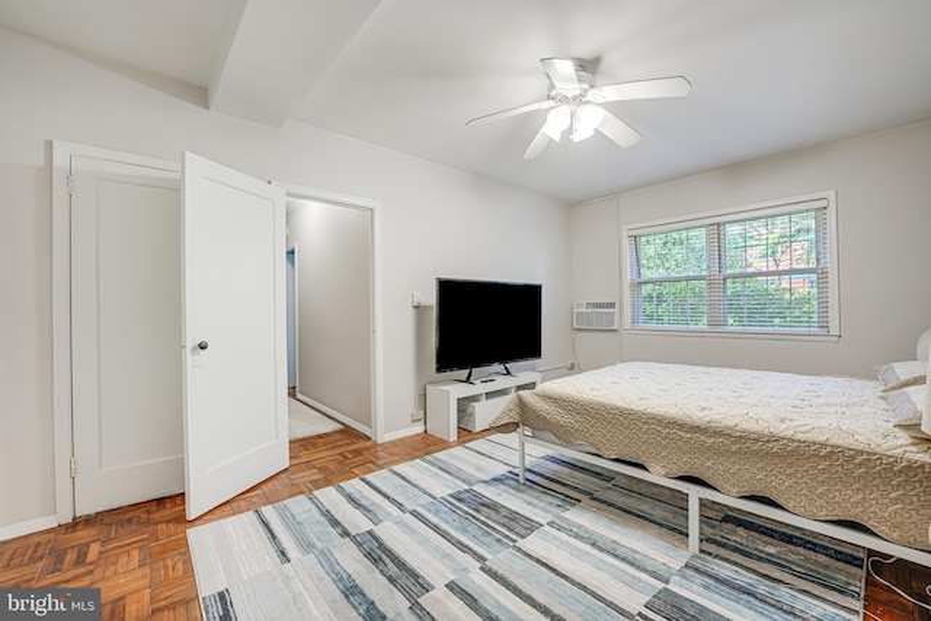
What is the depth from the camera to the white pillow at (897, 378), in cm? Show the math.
Edge pixels: (876, 377), (927, 366)
Actual span parallel to the image plane ~ 26.7 cm
Apparent span = sqrt((927 - 876)**2 + (377 - 366)**2) = 52 px
Focal length ~ 390 px
Distance = focal length * actual span / apparent span = 390 * 26.7 / 52 = 200.2 cm
